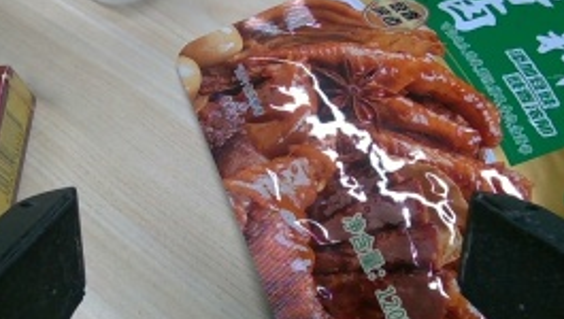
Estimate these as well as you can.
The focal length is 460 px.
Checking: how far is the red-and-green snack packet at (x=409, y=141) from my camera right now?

17.2 cm

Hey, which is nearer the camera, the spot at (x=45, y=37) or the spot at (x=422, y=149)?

the spot at (x=422, y=149)

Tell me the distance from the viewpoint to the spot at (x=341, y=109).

17.8 cm

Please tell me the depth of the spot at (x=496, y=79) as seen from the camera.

18.4 cm

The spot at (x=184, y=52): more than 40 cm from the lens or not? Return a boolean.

false

